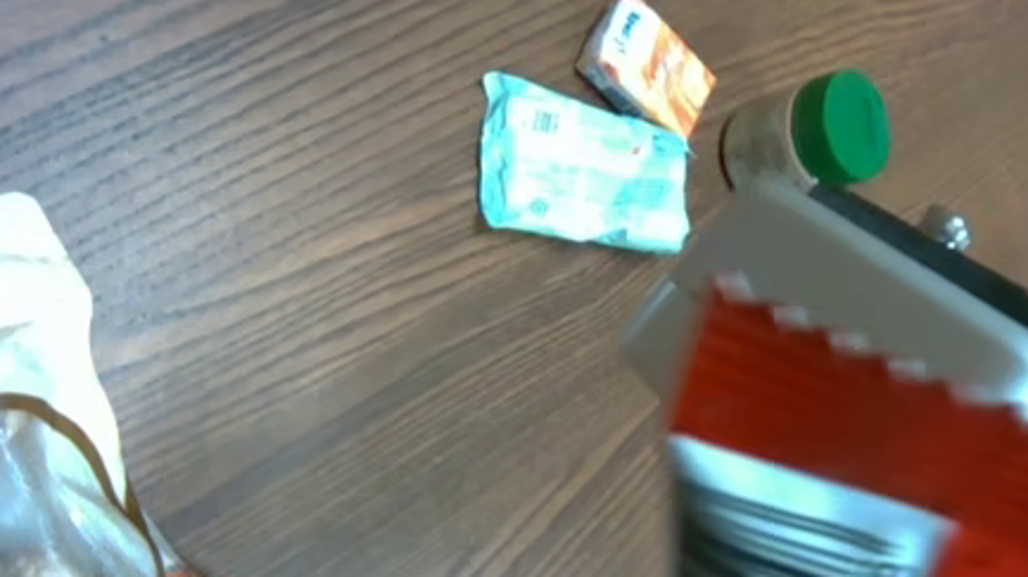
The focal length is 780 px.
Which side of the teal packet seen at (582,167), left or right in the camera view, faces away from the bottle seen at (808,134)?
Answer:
left
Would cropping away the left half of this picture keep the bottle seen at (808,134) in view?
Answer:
yes
